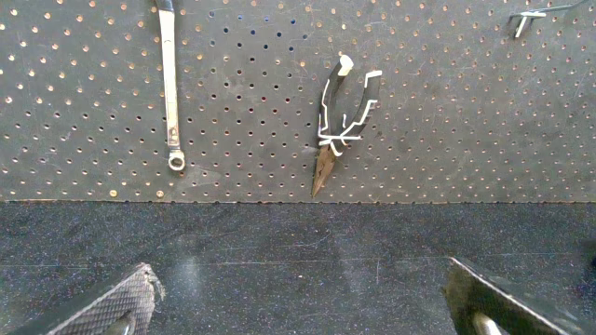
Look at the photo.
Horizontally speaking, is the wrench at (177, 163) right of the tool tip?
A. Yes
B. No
B
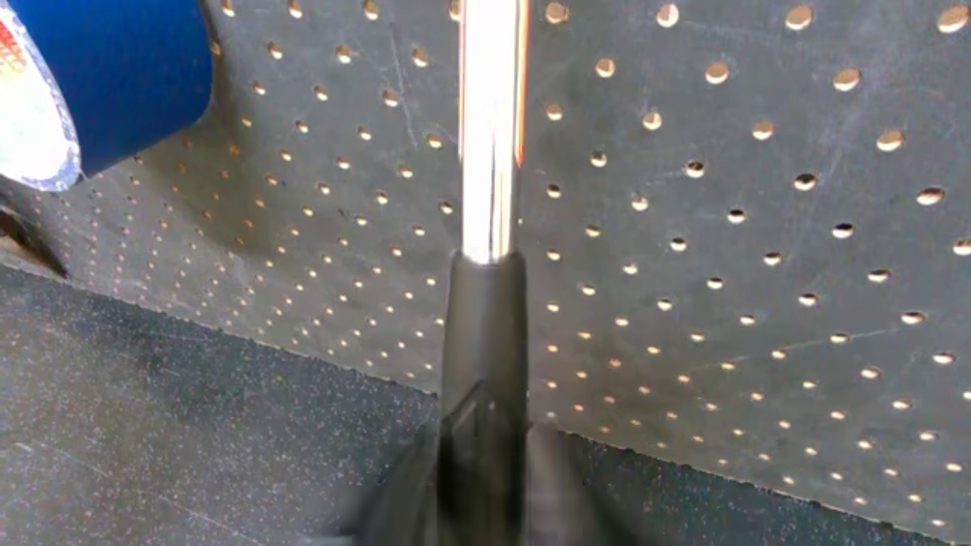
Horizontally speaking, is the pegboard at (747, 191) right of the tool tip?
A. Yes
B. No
A
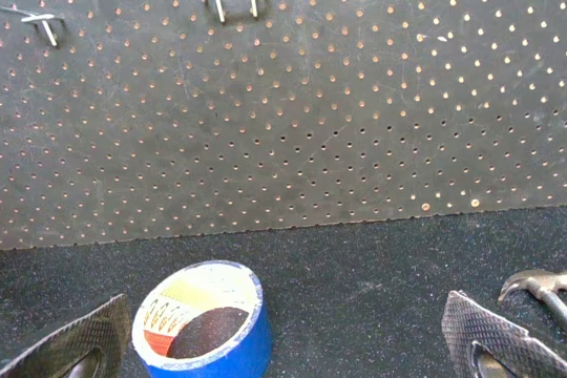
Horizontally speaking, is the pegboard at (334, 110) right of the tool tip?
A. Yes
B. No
A
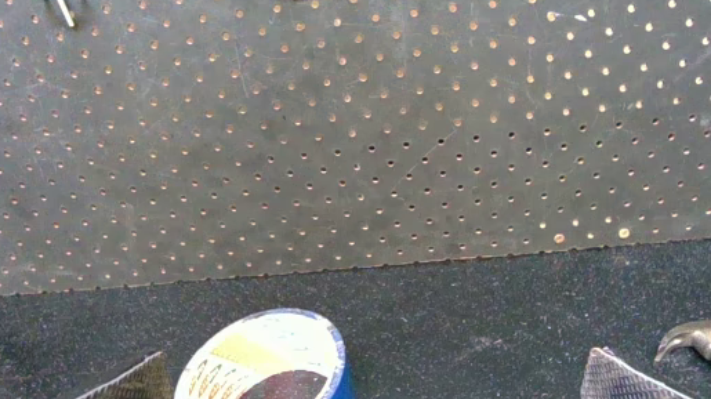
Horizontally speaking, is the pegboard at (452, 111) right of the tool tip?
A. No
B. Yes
B
